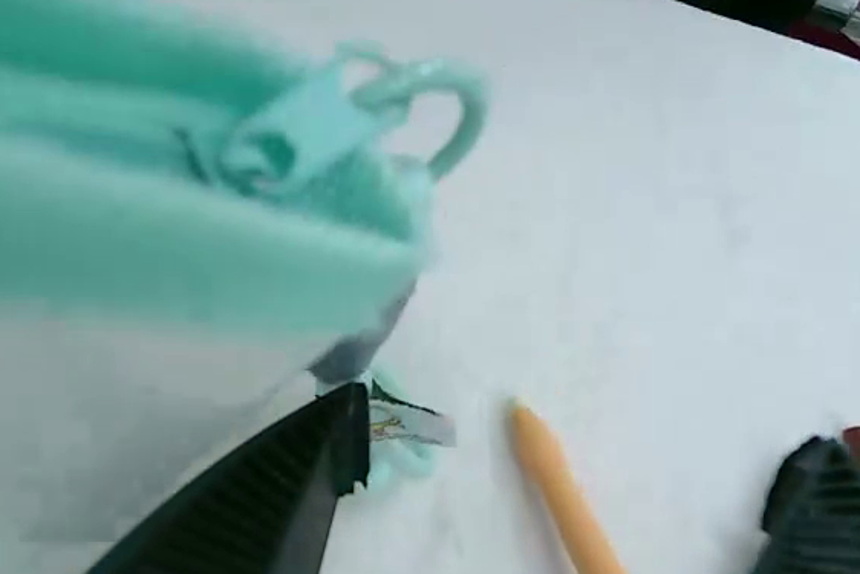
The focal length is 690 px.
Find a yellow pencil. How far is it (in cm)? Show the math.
Position in the image: (577, 534)
Opposite edges: (562, 542), (598, 523)
Apparent size = sqrt((598 - 562)^2 + (542 - 523)^2) = 41 px
Actual size ≈ 1.2 cm
Distance = focal length * actual size / apparent size = 690 * 1.2 / 41 = 20.2 cm
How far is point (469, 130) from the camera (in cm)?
26.3
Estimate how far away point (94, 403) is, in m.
0.193
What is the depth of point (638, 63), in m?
0.296
